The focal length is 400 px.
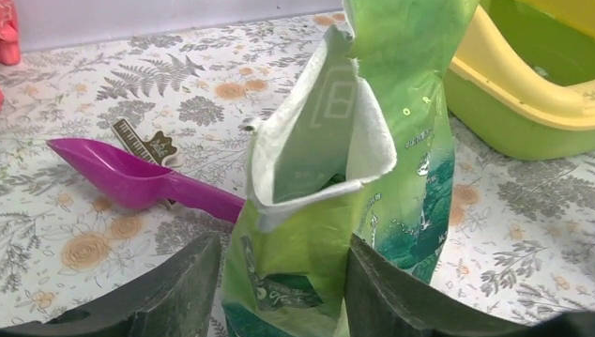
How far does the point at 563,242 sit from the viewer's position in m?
0.436

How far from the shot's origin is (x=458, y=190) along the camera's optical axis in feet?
1.556

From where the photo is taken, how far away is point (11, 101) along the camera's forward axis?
1.580 feet

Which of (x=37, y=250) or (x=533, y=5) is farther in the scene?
(x=533, y=5)

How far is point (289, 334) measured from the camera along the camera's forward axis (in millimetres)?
140

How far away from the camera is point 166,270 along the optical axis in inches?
4.02

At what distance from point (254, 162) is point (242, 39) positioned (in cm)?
58.7

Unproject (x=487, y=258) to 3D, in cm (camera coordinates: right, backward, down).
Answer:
(19.2, -40.7, 9.1)

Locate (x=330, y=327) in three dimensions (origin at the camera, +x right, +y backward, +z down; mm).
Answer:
(12, -139, 55)

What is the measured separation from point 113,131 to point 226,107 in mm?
143

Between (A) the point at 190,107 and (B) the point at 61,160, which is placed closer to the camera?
(B) the point at 61,160

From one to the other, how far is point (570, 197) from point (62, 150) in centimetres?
55.8

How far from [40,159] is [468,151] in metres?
0.507

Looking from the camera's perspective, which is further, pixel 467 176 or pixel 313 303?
pixel 467 176

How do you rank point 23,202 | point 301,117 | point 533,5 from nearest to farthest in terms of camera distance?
1. point 301,117
2. point 23,202
3. point 533,5

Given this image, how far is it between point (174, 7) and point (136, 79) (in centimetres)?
18.1

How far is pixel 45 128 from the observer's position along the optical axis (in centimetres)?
45.7

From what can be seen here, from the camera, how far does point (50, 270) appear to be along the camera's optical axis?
0.332 meters

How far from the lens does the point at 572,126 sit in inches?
17.51

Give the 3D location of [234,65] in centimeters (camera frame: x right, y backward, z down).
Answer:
(-9.5, -60.5, -15.3)

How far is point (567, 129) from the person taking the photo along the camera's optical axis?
44.9 cm

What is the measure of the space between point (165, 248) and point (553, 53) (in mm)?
671

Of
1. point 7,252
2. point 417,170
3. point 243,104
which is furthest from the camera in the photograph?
point 243,104
